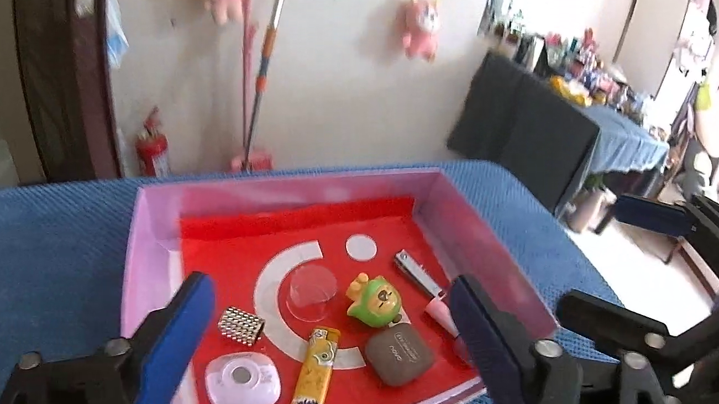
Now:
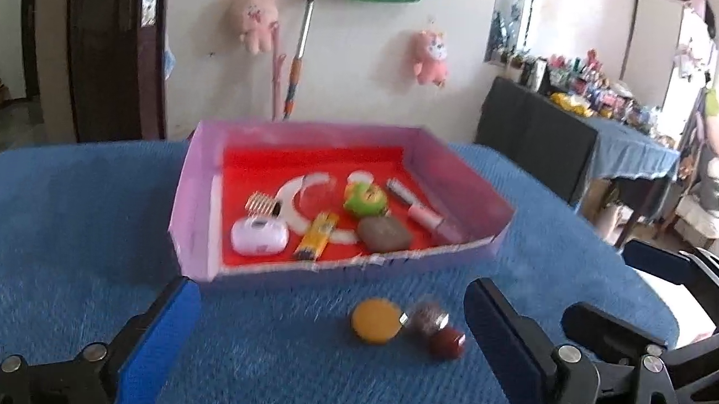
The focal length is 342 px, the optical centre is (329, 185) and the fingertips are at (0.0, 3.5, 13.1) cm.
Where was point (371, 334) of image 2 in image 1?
out of view
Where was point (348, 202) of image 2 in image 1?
[354, 308]
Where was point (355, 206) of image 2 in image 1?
[363, 317]
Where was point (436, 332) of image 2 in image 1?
out of view
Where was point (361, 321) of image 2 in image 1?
out of view
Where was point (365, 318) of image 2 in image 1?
out of view
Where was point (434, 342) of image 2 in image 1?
out of view
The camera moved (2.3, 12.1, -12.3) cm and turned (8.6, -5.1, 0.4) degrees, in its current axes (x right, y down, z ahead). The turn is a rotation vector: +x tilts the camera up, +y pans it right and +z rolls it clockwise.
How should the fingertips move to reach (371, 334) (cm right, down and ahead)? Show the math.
Same point in image 1: out of view, so can't triangulate
Estimated depth ≈ 22.9 cm
Right of the camera ≈ 3.0 cm
Down from the camera ≈ 10.8 cm
Offset = (right, down, depth) - fingertips = (3.0, 10.8, 22.9) - (0.0, 3.5, 13.1) = (3.0, 7.3, 9.8) cm
Would the fingertips close on that exact spot? no
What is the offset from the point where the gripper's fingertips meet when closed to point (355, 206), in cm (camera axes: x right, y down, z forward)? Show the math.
Same point in image 1: (363, 317)
Lens distortion: small
With the camera's turn undone = (363, 317) rotated by (-8.6, 5.1, -0.4) degrees = (399, 382)
Shift in y = 382 - 206 = 176 px
Pixels from centre = 382 - 185 = 197 px
Depth = (focal length * move down - pixels from centre * move ahead) / shift = (342 * 12.1 - 197 * (-12.3)) / 176 = (4138.2 - (-2423.1)) / 176 = 6561.3 / 176 = 37.3 cm
Right of the camera = (x - centre x) * depth / focal length = (355 - 329) * 37.3 / 342 = 2.8 cm
Down from the camera = (y - centre y) * depth / focal length = (206 - 185) * 37.3 / 342 = 2.3 cm
Offset = (right, down, depth) - fingertips = (2.8, 2.3, 37.3) - (0.0, 3.5, 13.1) = (2.8, -1.2, 24.2) cm
Would the fingertips close on that exact spot? no
